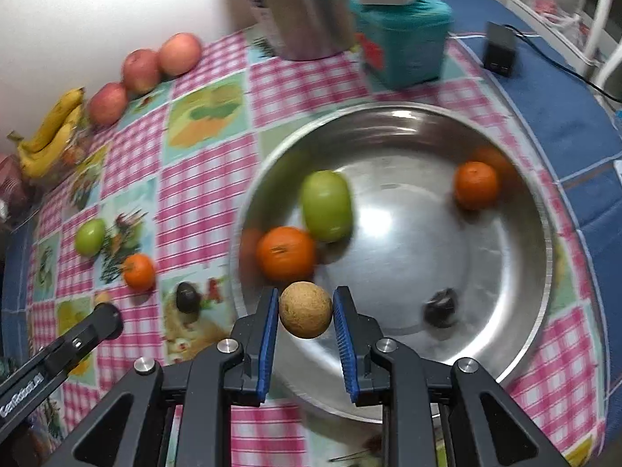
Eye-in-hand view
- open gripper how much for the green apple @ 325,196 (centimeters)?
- ~3.4 cm
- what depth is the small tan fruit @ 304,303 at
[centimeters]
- ~11.4 cm
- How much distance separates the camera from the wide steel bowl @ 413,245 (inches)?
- ~7.4 in
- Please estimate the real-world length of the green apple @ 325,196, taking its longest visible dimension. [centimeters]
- ~5.0 cm
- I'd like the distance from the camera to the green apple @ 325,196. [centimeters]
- ~18.0 cm
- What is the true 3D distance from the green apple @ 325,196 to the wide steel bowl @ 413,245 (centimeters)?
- ~7.5 cm
